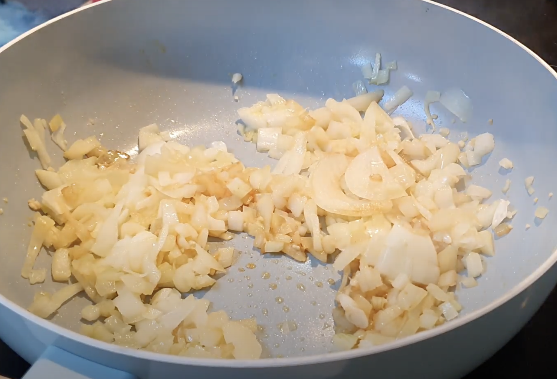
the spot at pixel column 389, row 148 observed depth: 33.1 cm
the onion slice located at column 334, row 192 observed depth: 31.6 cm
the chopped onion located at column 365, row 100 observed depth: 35.8 cm
the spot at pixel column 441, row 39 observed depth: 33.5 cm
